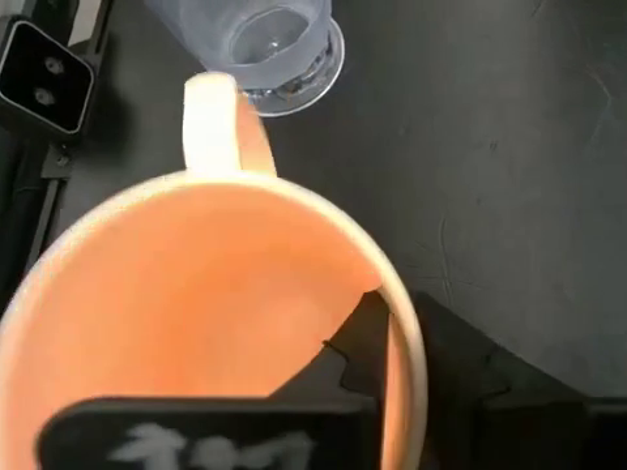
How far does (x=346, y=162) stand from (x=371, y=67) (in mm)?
50

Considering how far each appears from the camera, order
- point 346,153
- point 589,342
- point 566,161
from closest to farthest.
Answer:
point 589,342 → point 566,161 → point 346,153

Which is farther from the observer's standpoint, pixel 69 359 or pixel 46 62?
pixel 46 62

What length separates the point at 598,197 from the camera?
156 millimetres

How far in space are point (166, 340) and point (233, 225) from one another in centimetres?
4.4

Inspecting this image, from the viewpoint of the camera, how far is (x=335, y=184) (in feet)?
0.628

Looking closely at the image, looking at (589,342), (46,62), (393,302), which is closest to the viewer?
(393,302)

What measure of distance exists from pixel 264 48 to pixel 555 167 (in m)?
0.127

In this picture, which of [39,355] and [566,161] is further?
[566,161]

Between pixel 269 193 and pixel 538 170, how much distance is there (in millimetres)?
123

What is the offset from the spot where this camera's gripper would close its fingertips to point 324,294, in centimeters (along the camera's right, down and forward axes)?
(-1.7, 0.0, 3.3)

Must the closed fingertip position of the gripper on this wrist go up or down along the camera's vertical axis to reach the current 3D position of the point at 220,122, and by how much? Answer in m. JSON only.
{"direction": "up", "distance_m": 0.048}

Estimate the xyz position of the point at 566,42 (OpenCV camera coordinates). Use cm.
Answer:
(11.1, -8.5, 17.7)

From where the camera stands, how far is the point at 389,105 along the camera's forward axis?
0.638 feet

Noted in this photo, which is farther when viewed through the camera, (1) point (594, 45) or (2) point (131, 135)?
(2) point (131, 135)

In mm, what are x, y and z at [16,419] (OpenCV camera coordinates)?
(-62, 39, 95)

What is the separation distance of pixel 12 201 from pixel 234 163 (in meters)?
0.486

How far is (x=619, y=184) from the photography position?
15.5 cm

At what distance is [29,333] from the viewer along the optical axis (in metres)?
0.097

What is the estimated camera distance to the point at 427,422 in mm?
82

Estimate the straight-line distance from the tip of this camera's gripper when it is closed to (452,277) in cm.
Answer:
6.7

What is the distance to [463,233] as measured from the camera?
16.8 cm

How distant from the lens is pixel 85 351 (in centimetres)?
11.1

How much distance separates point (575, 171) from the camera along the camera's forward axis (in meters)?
0.161

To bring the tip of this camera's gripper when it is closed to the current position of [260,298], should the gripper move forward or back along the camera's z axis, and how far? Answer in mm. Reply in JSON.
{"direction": "forward", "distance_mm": 38}

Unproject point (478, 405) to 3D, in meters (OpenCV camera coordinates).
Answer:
(0.023, 0.024, 0.057)
